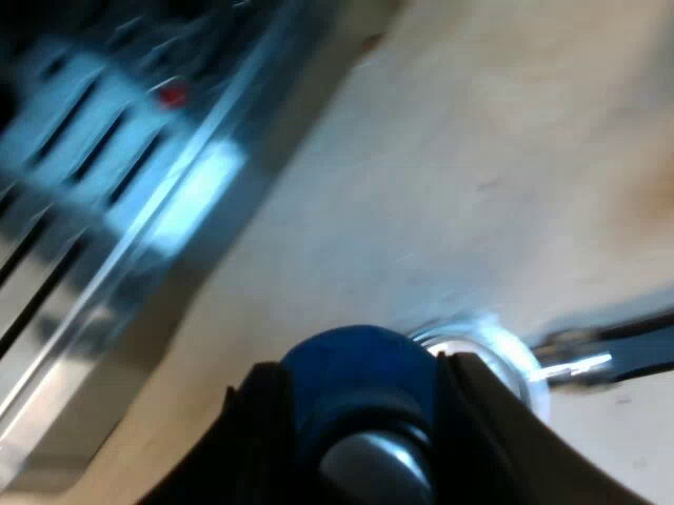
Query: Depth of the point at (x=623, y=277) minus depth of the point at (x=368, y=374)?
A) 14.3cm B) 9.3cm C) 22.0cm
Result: A
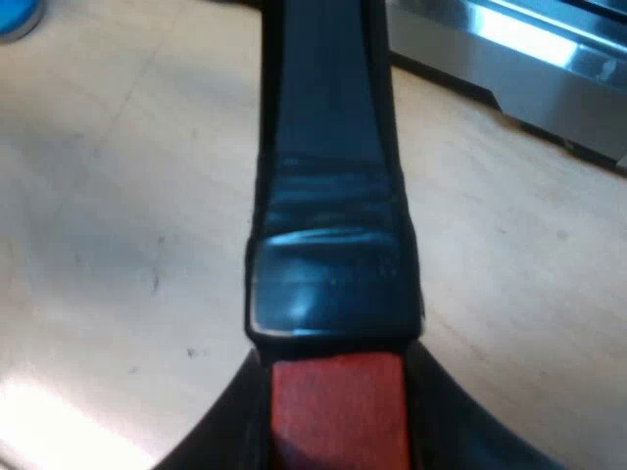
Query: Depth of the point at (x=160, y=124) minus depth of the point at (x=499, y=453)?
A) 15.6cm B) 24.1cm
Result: B
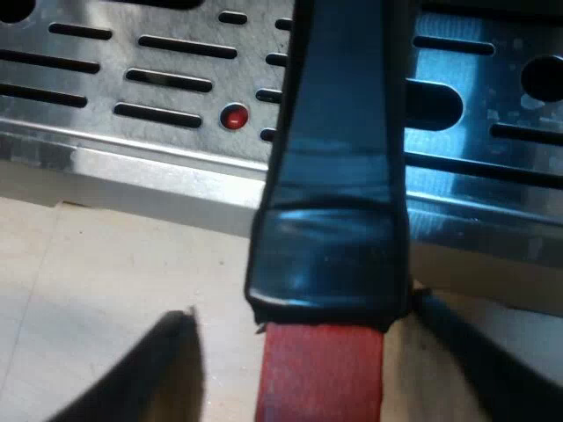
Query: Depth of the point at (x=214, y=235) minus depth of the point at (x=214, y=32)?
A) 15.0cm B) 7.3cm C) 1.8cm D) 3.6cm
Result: D
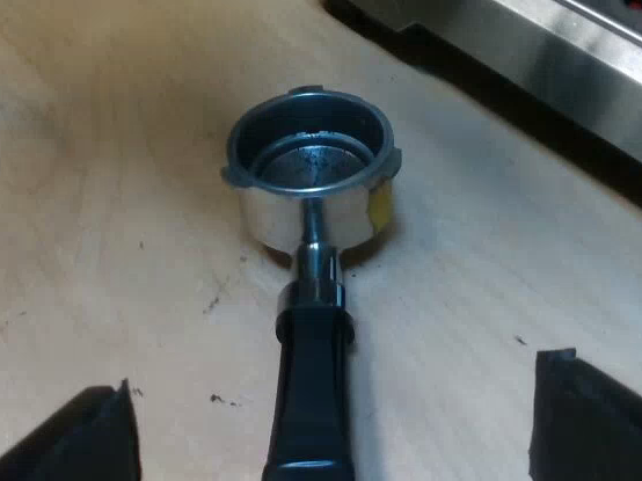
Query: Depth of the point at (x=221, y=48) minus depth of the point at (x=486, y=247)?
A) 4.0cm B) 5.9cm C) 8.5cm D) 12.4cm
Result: C
